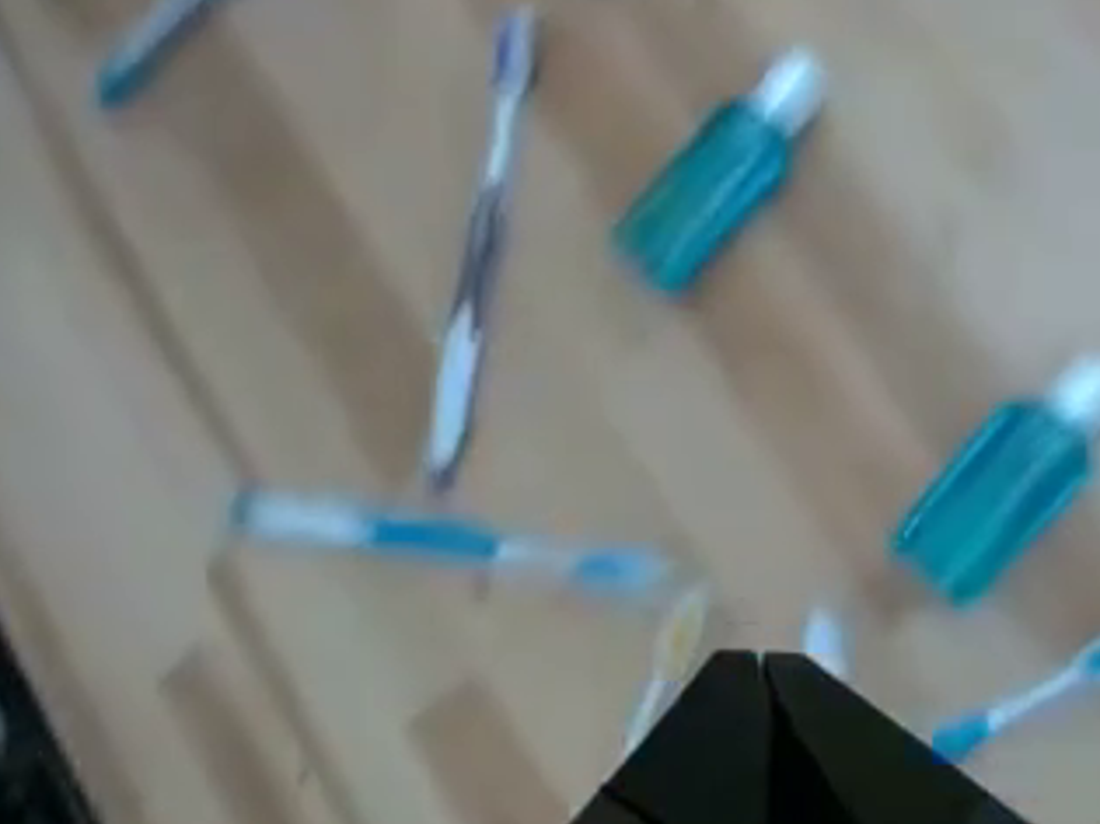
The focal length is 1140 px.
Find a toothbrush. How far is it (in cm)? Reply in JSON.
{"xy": [518, 29], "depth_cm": 43.7}
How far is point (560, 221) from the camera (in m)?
0.440
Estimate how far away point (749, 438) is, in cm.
41.4
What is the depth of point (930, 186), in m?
0.403
